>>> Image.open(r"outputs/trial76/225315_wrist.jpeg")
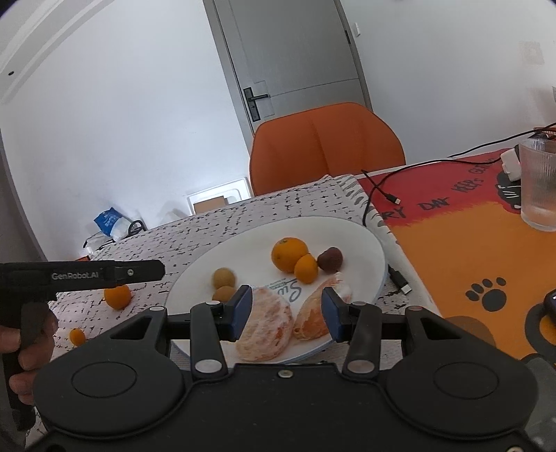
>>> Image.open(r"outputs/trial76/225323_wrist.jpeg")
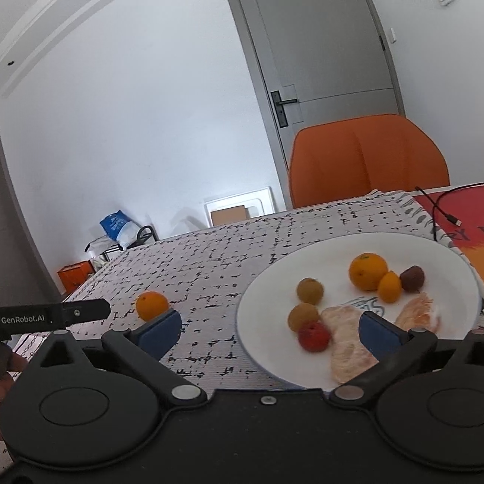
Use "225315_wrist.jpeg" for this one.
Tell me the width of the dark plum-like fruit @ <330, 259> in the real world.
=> 2.5 cm
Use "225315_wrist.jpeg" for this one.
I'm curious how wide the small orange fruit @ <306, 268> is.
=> 2.4 cm
